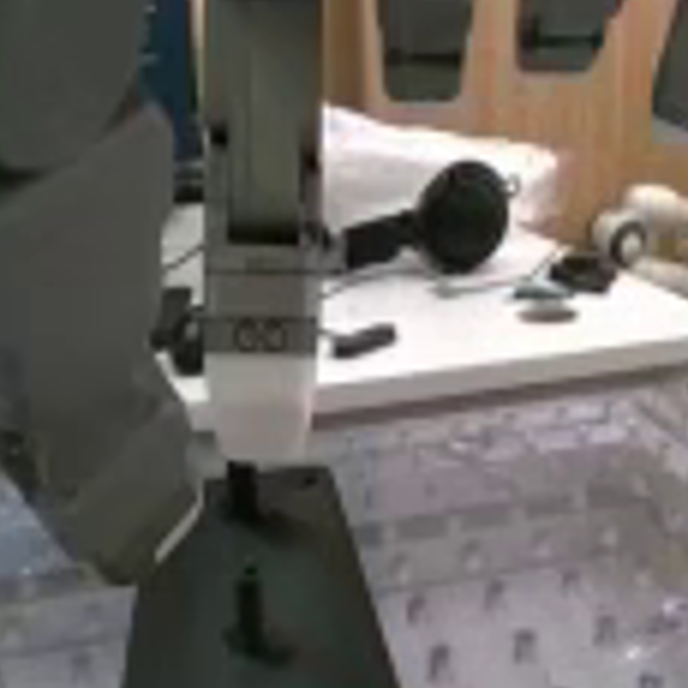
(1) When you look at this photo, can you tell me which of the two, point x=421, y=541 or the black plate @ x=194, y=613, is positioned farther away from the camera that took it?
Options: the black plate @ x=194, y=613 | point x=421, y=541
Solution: point x=421, y=541
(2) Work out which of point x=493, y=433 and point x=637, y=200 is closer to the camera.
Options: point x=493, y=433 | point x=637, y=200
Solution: point x=493, y=433
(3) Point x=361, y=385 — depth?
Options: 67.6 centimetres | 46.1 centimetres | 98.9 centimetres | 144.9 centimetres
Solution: 67.6 centimetres
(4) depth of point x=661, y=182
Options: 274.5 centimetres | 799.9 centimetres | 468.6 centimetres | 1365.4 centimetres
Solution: 274.5 centimetres
